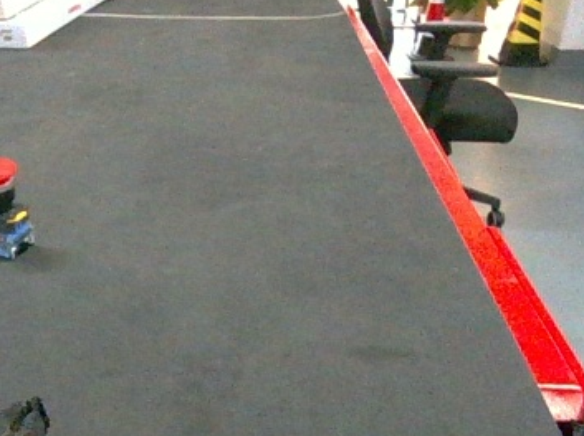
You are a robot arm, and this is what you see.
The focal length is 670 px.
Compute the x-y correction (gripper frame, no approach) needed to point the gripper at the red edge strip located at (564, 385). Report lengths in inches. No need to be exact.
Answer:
It's 8 inches right and 9 inches down.
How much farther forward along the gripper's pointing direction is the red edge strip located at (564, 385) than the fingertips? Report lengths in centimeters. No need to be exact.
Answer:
27 centimeters or so.
